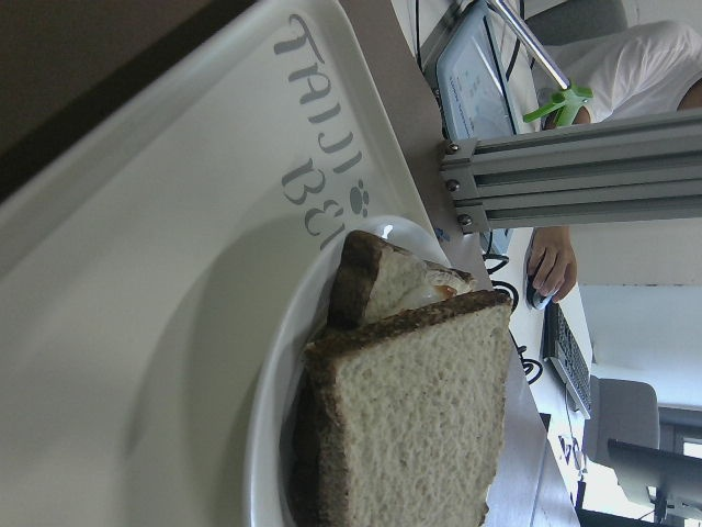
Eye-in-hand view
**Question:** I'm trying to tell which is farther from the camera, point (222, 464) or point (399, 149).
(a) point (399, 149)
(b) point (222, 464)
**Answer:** a

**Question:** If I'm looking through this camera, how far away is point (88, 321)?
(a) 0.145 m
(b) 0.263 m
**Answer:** a

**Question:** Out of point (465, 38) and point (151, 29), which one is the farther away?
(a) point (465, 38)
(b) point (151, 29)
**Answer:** a

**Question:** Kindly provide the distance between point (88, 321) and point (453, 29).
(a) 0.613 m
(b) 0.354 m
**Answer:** a

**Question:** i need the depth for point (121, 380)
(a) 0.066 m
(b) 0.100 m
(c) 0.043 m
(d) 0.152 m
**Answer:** d

